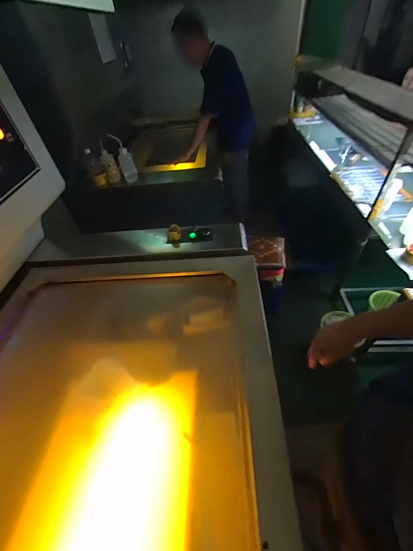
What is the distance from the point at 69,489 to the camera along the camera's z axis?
0.68m

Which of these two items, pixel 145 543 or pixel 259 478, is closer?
pixel 259 478

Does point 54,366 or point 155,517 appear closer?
point 155,517

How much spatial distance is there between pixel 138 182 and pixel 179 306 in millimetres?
879

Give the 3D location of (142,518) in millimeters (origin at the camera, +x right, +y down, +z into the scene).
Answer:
(-184, 695, 683)

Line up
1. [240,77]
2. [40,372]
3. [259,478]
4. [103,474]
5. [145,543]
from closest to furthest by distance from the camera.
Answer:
[259,478] < [145,543] < [103,474] < [40,372] < [240,77]

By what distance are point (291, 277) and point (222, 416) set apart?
1481mm

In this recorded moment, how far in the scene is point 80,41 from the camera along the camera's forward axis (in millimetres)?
1422

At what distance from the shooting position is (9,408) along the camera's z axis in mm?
827

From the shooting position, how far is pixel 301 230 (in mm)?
1811

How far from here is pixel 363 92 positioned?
140.9 cm

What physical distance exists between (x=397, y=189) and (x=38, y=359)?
2002 mm

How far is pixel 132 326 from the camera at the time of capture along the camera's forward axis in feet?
3.47

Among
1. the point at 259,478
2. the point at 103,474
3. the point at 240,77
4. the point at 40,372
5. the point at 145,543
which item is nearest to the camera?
the point at 259,478

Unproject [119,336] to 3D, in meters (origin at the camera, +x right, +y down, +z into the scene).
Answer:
(-0.384, 0.269, 1.049)

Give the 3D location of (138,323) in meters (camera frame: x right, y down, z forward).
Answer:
(-0.303, 0.213, 1.057)

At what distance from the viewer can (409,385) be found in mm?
364

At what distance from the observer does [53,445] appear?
28.26 inches

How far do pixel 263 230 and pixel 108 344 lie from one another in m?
1.58

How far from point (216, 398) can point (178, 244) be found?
57.9 cm

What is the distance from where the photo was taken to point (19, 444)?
815 millimetres

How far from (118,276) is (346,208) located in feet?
4.78
